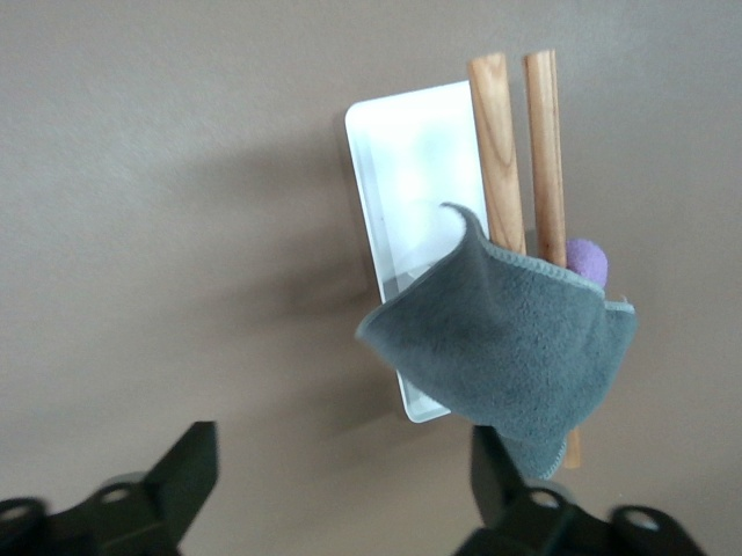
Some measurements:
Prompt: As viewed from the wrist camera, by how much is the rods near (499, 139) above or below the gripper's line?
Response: Up: 120 mm

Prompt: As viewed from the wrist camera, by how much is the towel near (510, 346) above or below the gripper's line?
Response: Up: 28 mm

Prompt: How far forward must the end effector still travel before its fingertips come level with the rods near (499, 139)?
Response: 33 mm

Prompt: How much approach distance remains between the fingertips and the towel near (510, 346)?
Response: 48 mm

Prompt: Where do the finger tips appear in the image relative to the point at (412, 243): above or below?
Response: Below

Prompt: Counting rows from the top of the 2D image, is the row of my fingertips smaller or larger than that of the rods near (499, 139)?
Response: Larger

